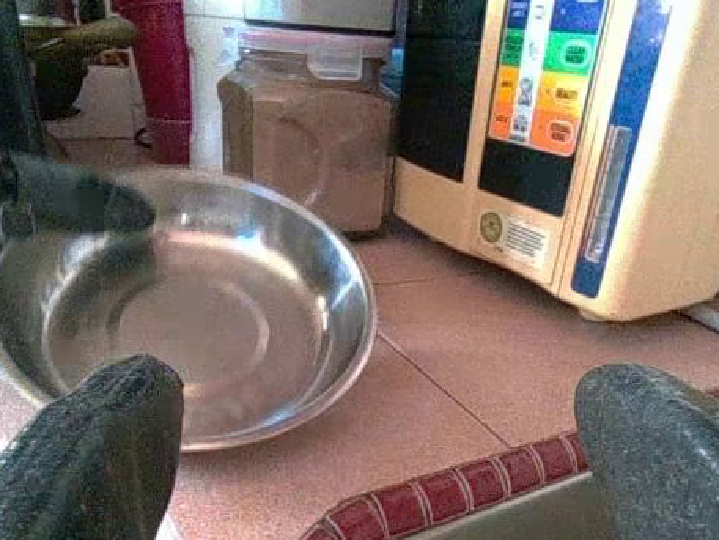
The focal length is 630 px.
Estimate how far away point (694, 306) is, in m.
0.405
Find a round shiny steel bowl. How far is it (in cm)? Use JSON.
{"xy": [241, 290], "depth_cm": 31.7}
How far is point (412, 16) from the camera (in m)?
0.446
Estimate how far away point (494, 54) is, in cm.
37.7
